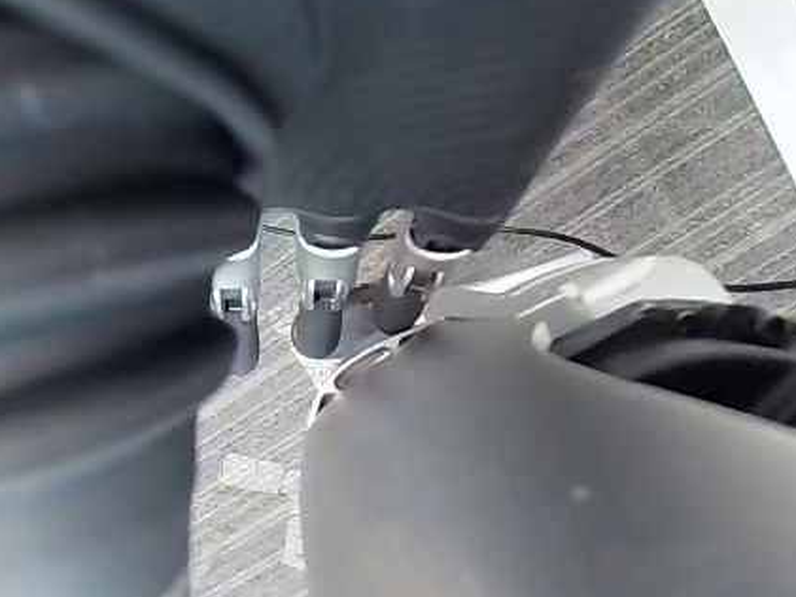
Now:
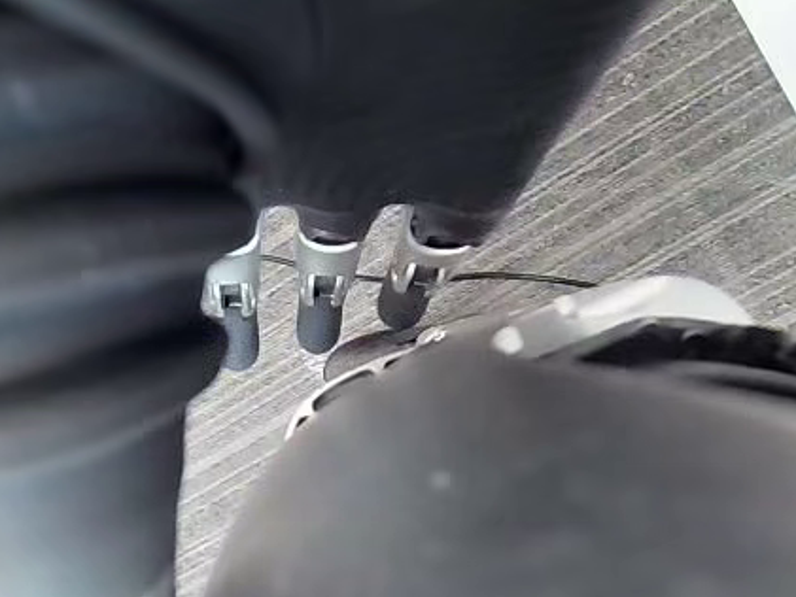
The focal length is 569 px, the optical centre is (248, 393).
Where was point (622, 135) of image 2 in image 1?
hidden
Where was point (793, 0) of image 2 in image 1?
out of view
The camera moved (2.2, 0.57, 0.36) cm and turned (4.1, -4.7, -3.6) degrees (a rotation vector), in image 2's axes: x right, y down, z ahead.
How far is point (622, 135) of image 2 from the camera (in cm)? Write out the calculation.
Match in image 1: hidden, so can't triangulate
Estimated depth ~ 56.6 cm
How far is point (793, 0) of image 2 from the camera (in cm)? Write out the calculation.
Match in image 1: out of view, so can't triangulate
Estimated depth ~ 50.9 cm
